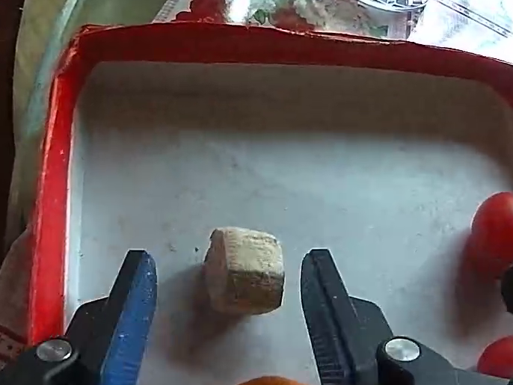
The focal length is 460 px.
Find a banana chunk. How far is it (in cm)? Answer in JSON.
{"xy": [243, 262], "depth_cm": 12.0}
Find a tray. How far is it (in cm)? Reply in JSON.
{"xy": [368, 150], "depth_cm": 17.1}
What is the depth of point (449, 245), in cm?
15.7
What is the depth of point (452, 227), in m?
0.16
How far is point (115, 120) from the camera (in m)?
0.15
